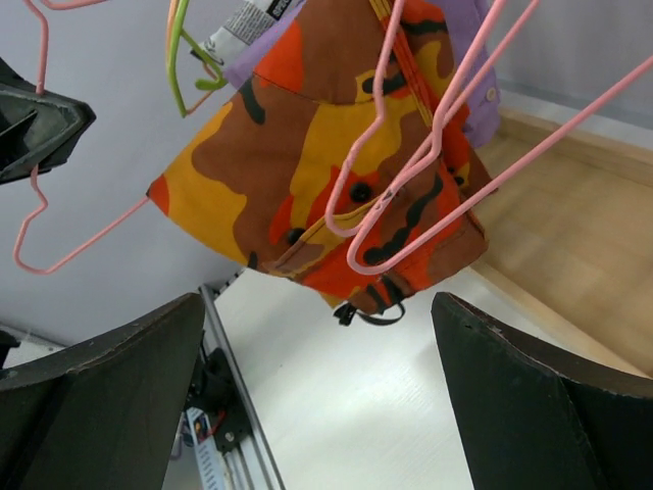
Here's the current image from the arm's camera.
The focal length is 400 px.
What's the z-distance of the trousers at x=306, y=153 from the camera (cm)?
32.1cm.
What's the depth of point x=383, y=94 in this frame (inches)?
11.8in.
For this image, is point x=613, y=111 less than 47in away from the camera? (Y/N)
Y.
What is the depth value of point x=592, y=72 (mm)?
579mm.
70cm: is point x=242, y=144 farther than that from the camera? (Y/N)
N.
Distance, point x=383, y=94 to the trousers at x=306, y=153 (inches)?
2.9in.
